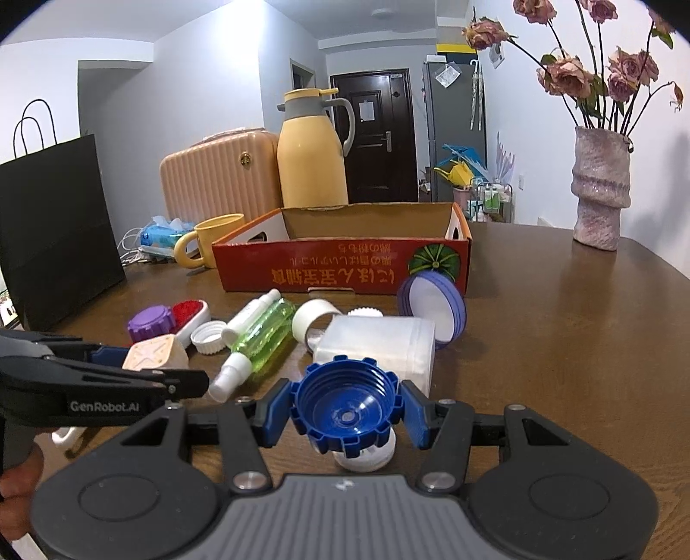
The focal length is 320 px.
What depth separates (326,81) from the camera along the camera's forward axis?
392.5 cm

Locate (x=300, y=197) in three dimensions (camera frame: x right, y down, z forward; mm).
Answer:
(-92, -230, 619)

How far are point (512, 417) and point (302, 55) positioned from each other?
4.430m

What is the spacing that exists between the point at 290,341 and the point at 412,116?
4764 mm

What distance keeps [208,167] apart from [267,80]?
8.753 ft

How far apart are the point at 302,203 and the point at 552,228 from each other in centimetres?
56.4

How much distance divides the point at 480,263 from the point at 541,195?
4.116 ft

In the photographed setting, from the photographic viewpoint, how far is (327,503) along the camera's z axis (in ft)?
0.164

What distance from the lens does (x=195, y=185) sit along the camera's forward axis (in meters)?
0.640

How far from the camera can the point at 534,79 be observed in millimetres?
1076

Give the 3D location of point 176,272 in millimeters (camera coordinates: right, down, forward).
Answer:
(-326, -76, 554)

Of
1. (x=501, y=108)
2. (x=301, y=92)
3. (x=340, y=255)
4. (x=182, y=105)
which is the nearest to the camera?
(x=340, y=255)

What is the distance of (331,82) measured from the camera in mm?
3985

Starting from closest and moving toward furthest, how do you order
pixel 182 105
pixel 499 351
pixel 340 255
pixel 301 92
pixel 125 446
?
pixel 125 446
pixel 499 351
pixel 340 255
pixel 301 92
pixel 182 105

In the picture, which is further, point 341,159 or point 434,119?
point 434,119

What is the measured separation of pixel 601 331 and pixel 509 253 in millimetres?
242

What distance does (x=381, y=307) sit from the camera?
357 millimetres

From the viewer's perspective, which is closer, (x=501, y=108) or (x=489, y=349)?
(x=489, y=349)

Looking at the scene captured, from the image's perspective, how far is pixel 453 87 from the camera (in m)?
2.342

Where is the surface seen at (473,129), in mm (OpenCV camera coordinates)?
(1201, -1724, 2505)

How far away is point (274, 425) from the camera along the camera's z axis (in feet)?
0.331

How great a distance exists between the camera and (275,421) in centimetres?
10.5

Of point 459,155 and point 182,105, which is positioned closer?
point 459,155
